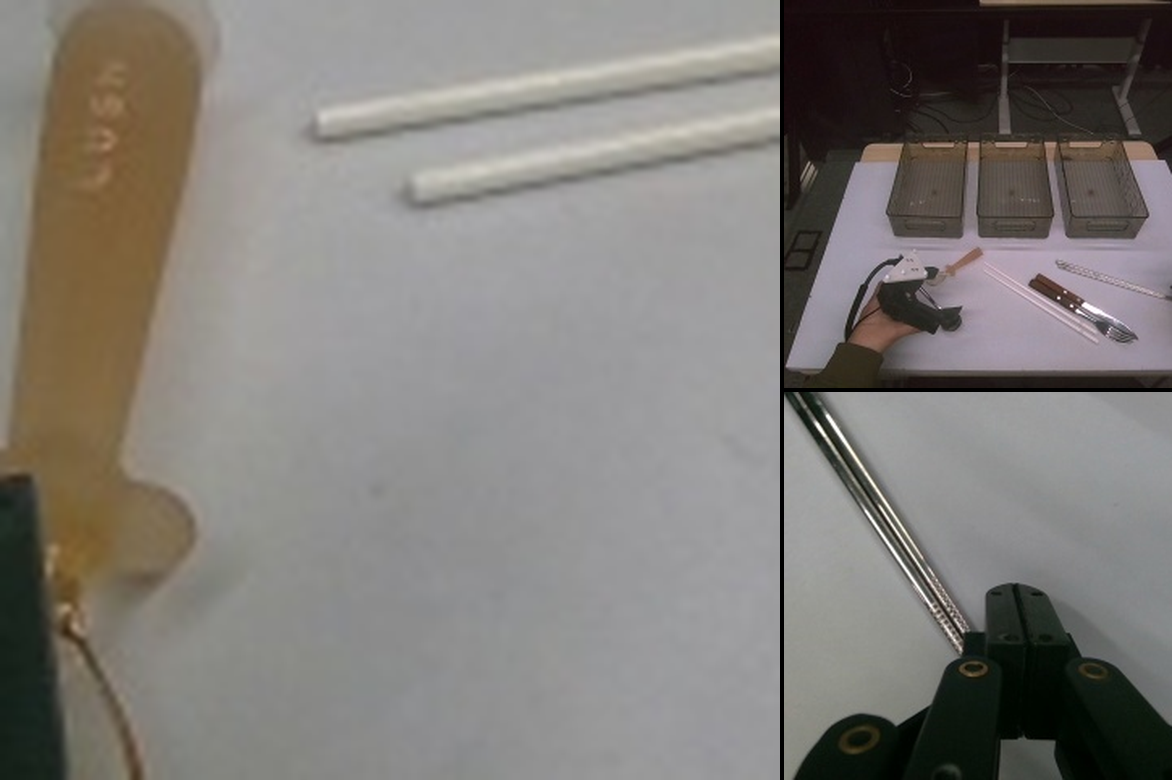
- depth to the translucent amber-handled utensil at (93,244): 0.162 metres
- the spot at (419,470) depth (from camera): 0.160 metres
- the spot at (360,477) depth from viewpoint: 0.159 metres
- camera-nearest of the spot at (575,22) and the spot at (244,717): the spot at (244,717)
- the spot at (419,470) / the translucent amber-handled utensil at (93,244) distance: 0.044 metres
- camera-to-spot at (321,646) distance: 0.146 metres
- depth to the spot at (276,405): 0.166 metres
- dist the spot at (360,477) to the spot at (276,405): 0.014 metres
